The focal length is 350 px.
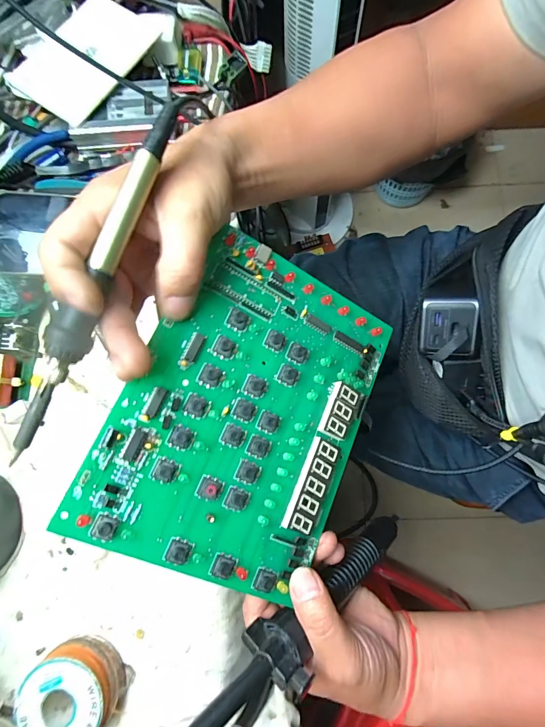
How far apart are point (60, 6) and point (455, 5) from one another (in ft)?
1.291

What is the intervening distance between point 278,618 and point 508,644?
16.9 cm

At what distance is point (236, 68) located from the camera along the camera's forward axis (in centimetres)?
42.7

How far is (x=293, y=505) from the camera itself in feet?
0.766

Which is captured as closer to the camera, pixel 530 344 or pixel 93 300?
pixel 93 300

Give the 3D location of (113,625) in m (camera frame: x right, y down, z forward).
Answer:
(-0.137, 0.226, 0.298)

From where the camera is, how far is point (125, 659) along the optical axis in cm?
29.2

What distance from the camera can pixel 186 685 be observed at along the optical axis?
11.23 inches

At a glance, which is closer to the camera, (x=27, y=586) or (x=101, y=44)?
(x=27, y=586)

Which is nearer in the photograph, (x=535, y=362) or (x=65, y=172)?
(x=535, y=362)

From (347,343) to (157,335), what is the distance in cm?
13.8

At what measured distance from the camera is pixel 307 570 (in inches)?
8.88

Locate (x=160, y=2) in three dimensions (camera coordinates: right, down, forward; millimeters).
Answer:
(-119, -385, 402)

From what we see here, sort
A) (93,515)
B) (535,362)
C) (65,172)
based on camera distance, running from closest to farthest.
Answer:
1. (93,515)
2. (535,362)
3. (65,172)

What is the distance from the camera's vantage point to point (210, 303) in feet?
0.790

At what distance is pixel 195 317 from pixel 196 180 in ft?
0.260

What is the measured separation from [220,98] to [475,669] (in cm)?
58.8

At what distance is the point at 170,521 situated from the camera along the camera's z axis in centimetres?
21.2

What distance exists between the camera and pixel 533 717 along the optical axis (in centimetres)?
21.8

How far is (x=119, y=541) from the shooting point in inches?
7.92

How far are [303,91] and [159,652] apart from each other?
0.463 meters

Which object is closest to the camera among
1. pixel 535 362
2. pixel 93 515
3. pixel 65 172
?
pixel 93 515

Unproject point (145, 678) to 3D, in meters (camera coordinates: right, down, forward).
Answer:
(-0.106, 0.264, 0.286)
